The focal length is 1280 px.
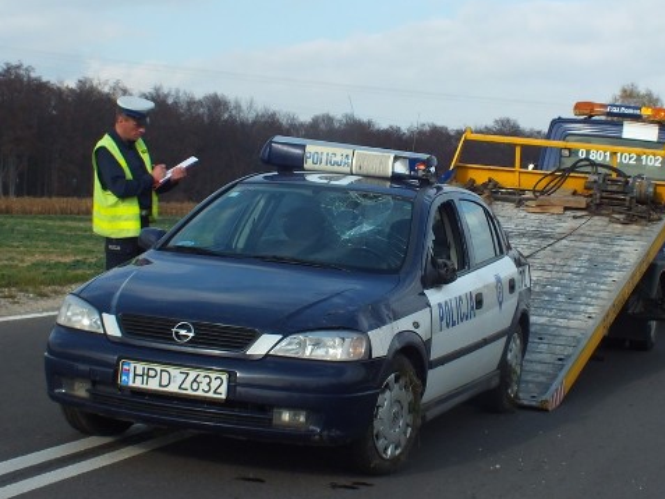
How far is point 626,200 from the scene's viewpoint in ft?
43.0

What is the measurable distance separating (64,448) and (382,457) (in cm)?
171

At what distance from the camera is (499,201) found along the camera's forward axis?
45.2 feet

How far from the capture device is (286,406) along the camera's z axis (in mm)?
6142

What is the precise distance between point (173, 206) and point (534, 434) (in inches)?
1710

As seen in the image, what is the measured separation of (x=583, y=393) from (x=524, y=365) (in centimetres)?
90

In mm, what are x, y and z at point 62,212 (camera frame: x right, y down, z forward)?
(-14279, -1964, 68015)

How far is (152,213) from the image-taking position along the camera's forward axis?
9.14 metres

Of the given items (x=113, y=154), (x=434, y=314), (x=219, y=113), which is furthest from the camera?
(x=219, y=113)

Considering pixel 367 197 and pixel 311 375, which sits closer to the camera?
pixel 311 375

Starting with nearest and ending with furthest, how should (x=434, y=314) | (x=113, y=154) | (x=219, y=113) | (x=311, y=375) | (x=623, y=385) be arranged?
1. (x=311, y=375)
2. (x=434, y=314)
3. (x=113, y=154)
4. (x=623, y=385)
5. (x=219, y=113)

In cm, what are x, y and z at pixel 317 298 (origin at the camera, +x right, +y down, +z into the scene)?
(-8, 25, 654)

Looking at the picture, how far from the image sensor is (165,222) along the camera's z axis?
124 ft

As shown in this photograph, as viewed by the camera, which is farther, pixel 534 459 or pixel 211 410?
pixel 534 459

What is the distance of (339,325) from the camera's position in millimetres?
6337

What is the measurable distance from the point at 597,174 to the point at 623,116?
9.34 feet

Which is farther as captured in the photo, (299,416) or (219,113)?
(219,113)

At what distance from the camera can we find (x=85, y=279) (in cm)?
1590

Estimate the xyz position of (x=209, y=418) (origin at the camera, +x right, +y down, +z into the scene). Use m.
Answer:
(-0.59, 0.81, 6.19)

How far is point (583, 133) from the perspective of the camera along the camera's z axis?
15.9 meters

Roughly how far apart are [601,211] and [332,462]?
6.97m

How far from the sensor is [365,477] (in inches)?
264

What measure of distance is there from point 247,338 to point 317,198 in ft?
6.24
